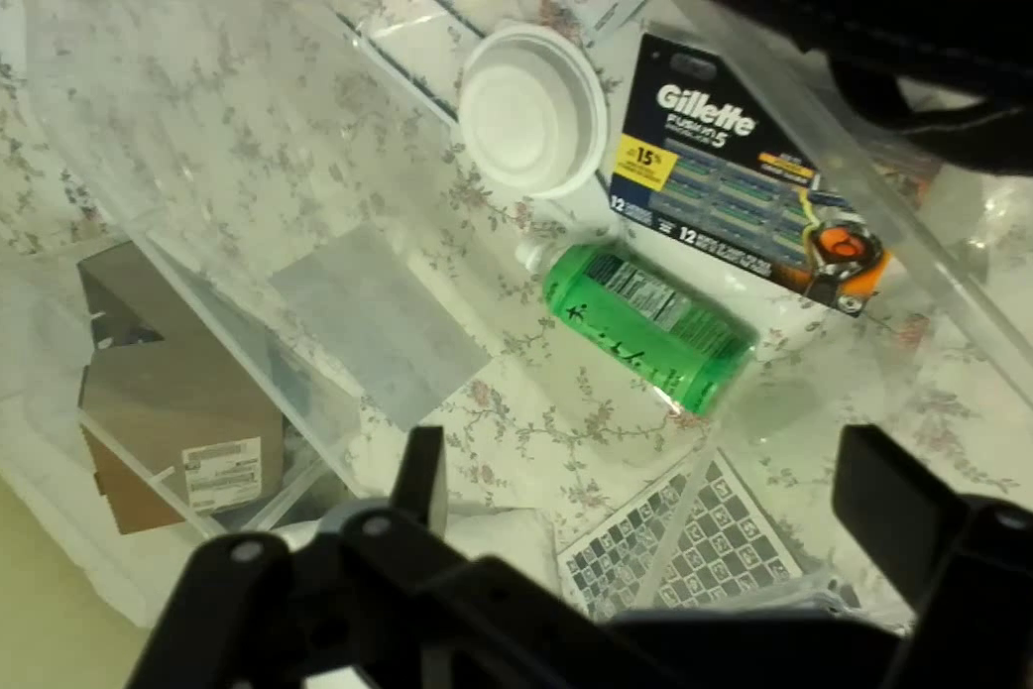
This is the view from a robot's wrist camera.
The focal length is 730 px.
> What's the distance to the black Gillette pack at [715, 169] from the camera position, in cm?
45 cm from the camera.
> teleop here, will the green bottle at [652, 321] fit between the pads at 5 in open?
yes
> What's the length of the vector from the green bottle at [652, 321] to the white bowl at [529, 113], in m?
It comes to 0.17 m.
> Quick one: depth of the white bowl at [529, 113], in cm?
It's 50 cm away.
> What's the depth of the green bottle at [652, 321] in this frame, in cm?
It's roughly 51 cm from the lens.
